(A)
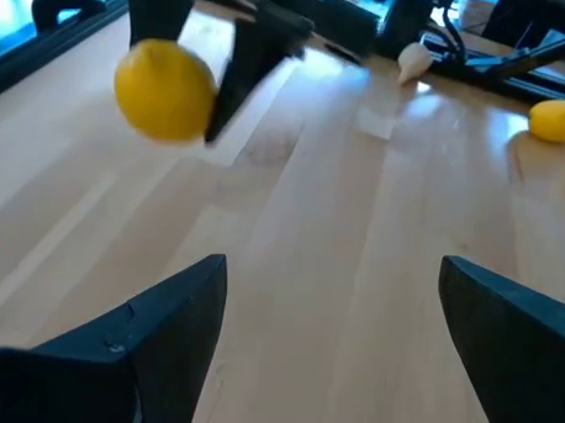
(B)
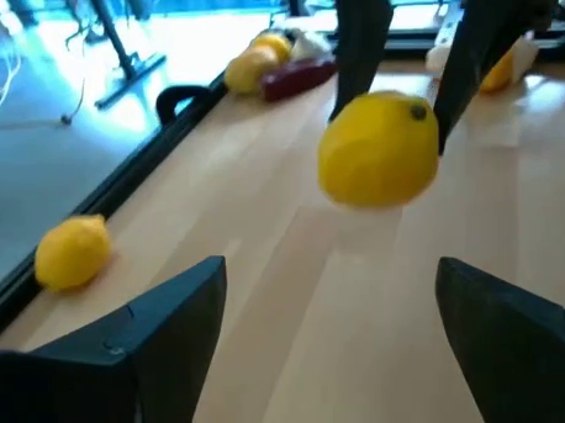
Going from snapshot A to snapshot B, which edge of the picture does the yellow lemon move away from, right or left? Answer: left
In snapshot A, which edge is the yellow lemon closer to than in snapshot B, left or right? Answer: left
